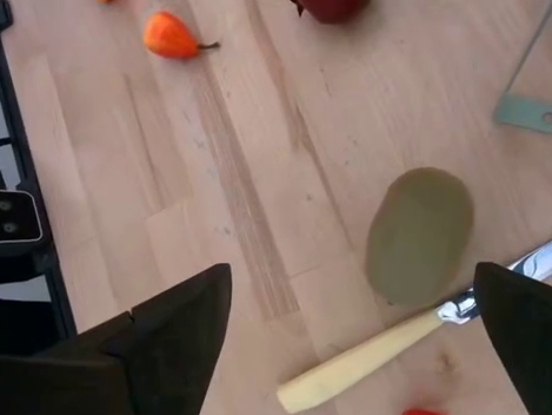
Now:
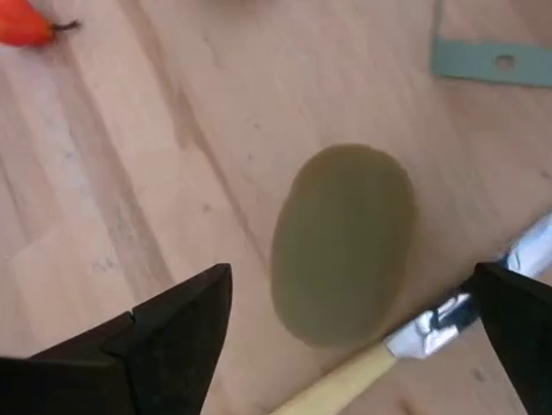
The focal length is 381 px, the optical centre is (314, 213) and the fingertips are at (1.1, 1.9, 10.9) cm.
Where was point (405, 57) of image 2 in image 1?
[475, 104]
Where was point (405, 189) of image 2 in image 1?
[467, 204]
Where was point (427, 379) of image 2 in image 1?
[462, 339]
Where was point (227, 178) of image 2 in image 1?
[327, 177]
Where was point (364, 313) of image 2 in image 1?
[428, 285]
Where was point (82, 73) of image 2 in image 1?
[217, 83]
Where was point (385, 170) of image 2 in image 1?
[458, 190]
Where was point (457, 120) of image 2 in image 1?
[510, 156]
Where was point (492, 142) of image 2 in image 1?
[533, 175]
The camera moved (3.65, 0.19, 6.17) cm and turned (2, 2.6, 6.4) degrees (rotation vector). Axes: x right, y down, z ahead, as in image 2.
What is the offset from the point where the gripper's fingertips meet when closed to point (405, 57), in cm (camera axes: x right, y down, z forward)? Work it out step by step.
In image 1: (475, 104)
Lens distortion: small
With the camera's turn undone = (475, 104) rotated by (-2, -2.6, -6.4) degrees = (442, 104)
Parallax in y = 104 - 57 = 47 px
Pixels from centre = 104 - 213 = -109 px
Depth = (focal length * move down - pixels from centre * move ahead) / parallax = (381 * 0.19 - (-109) * 6.17) / 47 = (72.39 - (-672.53)) / 47 = 744.92 / 47 = 15.8 cm
Right of the camera = (x - centre x) * depth / focal length = (405 - 314) * 15.8 / 381 = 3.8 cm
Down from the camera = (y - centre y) * depth / focal length = (57 - 213) * 15.8 / 381 = -6.5 cm
Offset = (right, down, depth) - fingertips = (3.8, -6.5, 15.8) - (1.1, 1.9, 10.9) = (2.7, -8.4, 4.9) cm
Between the fingers? no
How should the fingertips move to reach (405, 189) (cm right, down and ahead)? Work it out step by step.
In image 1: (467, 204)
Lens distortion: small
With the camera's turn undone = (467, 204) rotated by (-2, -2.6, -6.4) degrees = (446, 202)
Parallax in x = 446 - 405 = 41 px
Pixels from centre = 446 - 314 = 132 px
Depth = (focal length * move right - pixels from centre * move ahead) / parallax = (381 * 3.65 - 132 * 6.17) / 41 = (1390.65 - 814.44) / 41 = 576.21 / 41 = 14.1 cm
Right of the camera = (x - centre x) * depth / focal length = (405 - 314) * 14.1 / 381 = 3.4 cm
Down from the camera = (y - centre y) * depth / focal length = (189 - 213) * 14.1 / 381 = -0.9 cm
Offset = (right, down, depth) - fingertips = (3.4, -0.9, 14.1) - (1.1, 1.9, 10.9) = (2.3, -2.8, 3.2) cm
Between the fingers? no
